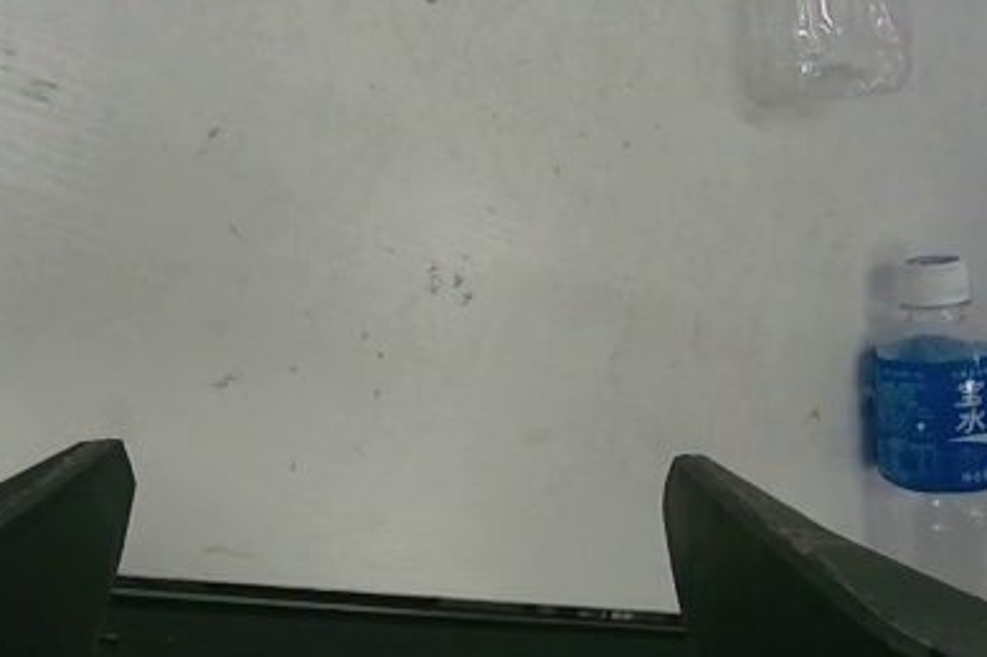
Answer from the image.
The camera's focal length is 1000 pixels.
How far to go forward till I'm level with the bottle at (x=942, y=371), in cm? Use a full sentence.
Looking down the gripper's axis, the fingertips are behind the bottle at (x=942, y=371) by 22.5 cm.
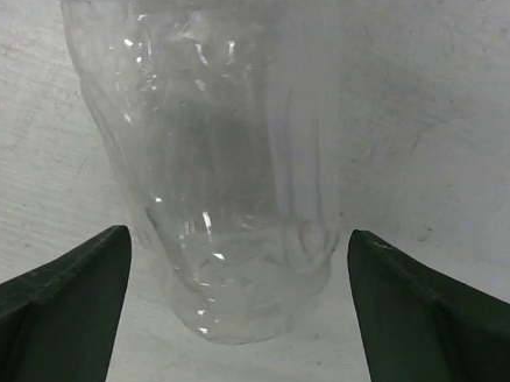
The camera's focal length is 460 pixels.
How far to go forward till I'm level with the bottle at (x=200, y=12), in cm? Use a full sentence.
Looking down the gripper's axis, the fingertips are behind the bottle at (x=200, y=12) by 5.4 cm.
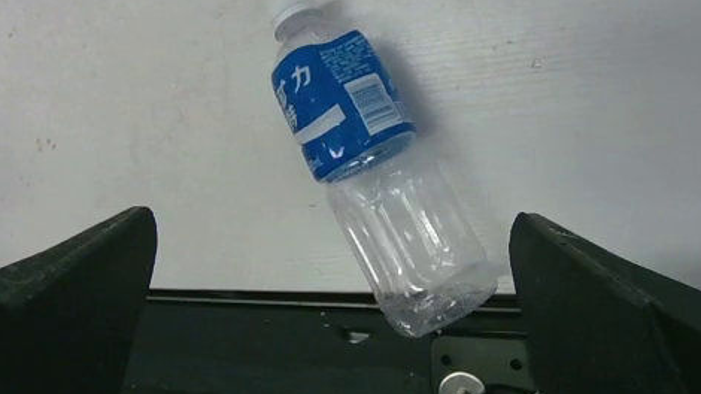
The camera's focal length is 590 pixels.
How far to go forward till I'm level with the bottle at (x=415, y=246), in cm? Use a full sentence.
Looking down the gripper's axis, the fingertips are behind the bottle at (x=415, y=246) by 9.3 cm.
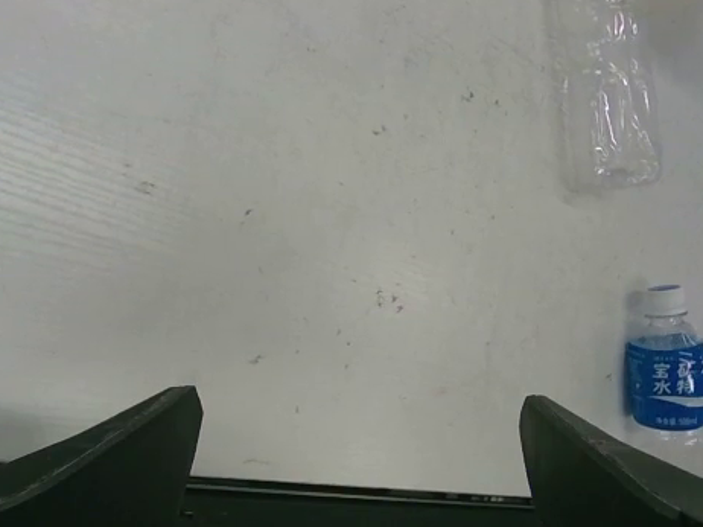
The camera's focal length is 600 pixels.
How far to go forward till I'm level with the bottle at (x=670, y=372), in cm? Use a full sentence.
Looking down the gripper's axis, the fingertips are behind the bottle at (x=670, y=372) by 21.0 cm.
